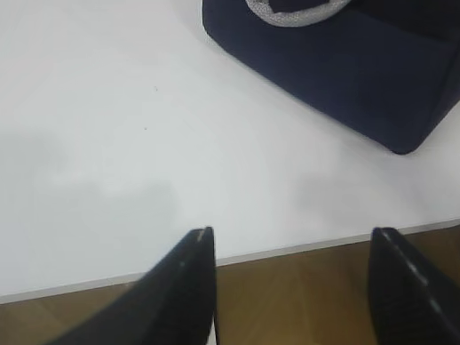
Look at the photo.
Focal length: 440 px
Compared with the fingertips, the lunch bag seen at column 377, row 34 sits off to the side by 5.8 cm to the right.
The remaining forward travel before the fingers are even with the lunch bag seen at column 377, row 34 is 19.3 cm.
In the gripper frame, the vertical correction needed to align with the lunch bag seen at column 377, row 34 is 3.7 cm up.
